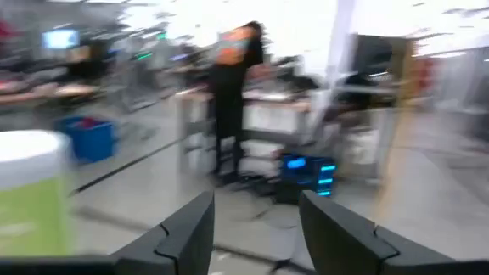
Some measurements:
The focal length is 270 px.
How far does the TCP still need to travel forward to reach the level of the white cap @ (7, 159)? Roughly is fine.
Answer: 14 centimetres
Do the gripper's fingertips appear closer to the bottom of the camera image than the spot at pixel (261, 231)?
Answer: no
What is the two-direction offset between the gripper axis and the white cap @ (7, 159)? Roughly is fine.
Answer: left: 22 centimetres; down: 4 centimetres
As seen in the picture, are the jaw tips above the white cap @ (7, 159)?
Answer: no
